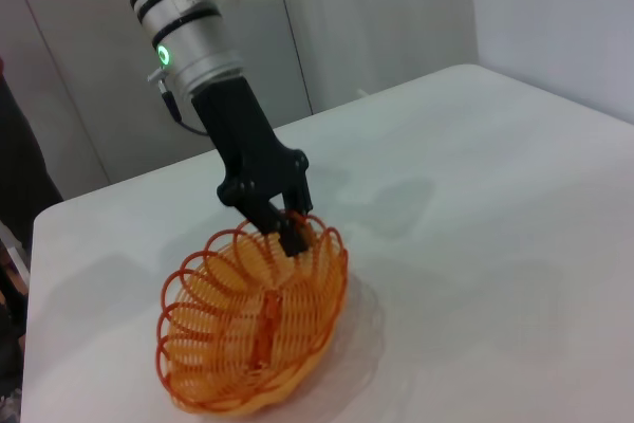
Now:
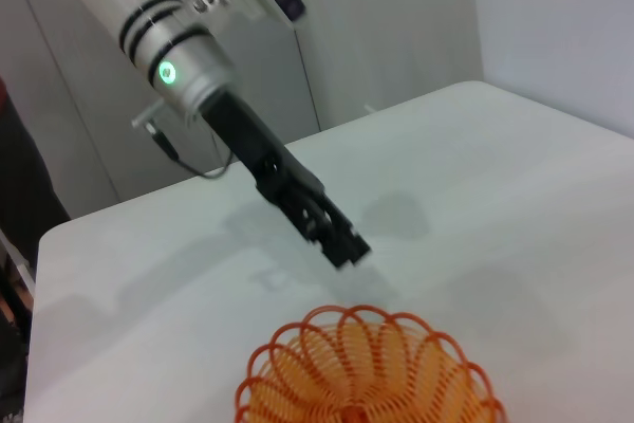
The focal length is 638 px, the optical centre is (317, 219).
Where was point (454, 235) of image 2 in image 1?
[447, 215]
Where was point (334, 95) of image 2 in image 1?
[327, 79]
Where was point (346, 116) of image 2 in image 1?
[339, 101]
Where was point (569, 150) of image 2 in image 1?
[561, 132]
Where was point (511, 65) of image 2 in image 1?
[505, 48]
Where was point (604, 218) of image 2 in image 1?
[595, 199]
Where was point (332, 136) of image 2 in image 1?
[326, 118]
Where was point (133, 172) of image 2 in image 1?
[125, 156]
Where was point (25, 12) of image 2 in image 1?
out of view
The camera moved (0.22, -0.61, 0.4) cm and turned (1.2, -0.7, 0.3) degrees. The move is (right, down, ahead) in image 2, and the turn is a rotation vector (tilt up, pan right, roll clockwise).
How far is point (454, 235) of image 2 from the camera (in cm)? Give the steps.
Same point in image 1: (447, 215)
Lens distortion: small
With the camera's turn undone = (447, 215) rotated by (-1.2, 0.7, -0.3) degrees = (455, 228)
Disparity in y = 228 - 235 = -7 px, too small to triangulate
Estimated depth ≈ 56.1 cm
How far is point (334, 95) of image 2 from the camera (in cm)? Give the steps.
Same point in image 1: (327, 79)
Lens distortion: small
With the camera's turn undone = (327, 79) rotated by (-1.2, 0.7, -0.3) degrees = (334, 93)
Disparity in y = 93 - 95 = -2 px, too small to triangulate
Estimated depth ≈ 174.7 cm
